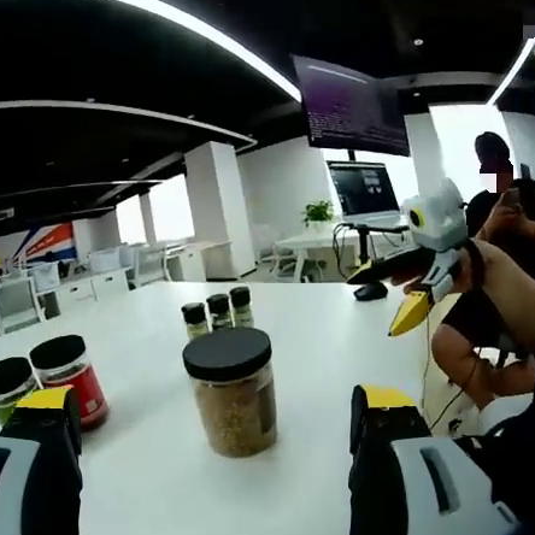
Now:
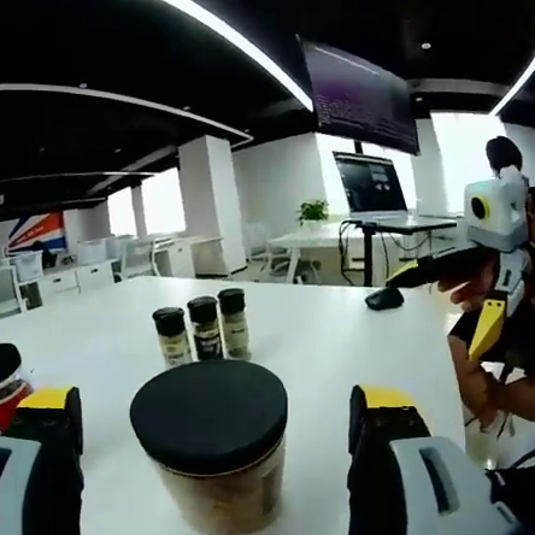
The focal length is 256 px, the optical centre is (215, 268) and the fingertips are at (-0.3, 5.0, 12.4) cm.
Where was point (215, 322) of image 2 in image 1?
[227, 313]
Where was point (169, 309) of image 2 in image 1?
[192, 304]
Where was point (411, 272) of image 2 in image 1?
[366, 272]
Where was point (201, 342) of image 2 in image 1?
[218, 328]
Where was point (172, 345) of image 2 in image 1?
[196, 331]
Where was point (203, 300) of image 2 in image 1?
[217, 297]
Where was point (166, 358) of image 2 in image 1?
[192, 338]
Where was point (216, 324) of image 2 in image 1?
[228, 315]
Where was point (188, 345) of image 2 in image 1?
[208, 331]
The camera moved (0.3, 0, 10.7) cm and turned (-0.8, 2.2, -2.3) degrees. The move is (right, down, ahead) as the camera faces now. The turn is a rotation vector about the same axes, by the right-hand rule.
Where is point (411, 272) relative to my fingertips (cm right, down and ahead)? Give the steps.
In image 1: (366, 272)
Lens distortion: too large to triangulate
Estimated depth: about 23.3 cm
Right of the camera: about 22.9 cm
Down from the camera: about 0.5 cm
Offset = (right, down, depth) - fingertips = (22.9, 0.5, 23.3) - (-0.3, 5.0, 12.4) = (23.2, -4.5, 10.9) cm
Between the fingers? no
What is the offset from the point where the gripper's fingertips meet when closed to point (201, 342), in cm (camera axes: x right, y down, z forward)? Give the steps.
In image 1: (218, 328)
Lens distortion: small
Without the rotation = (218, 328) rotated by (0.8, -2.2, 2.3) degrees = (206, 324)
Parallax in y = 324 - 342 = -18 px
Pixels from centre = 324 - 268 = 56 px
Depth = (focal length * move down - pixels from centre * move ahead) / parallax = (256 * 0 - 56 * 10.7) / (-18) = (0 - 599.2) / (-18) = -599.2 / (-18) = 33.3 cm
Right of the camera: about -1.8 cm
Down from the camera: about 10.0 cm
Offset = (right, down, depth) - fingertips = (-1.8, 10.0, 33.3) - (-0.3, 5.0, 12.4) = (-1.5, 5.0, 20.9) cm
Between the fingers? no
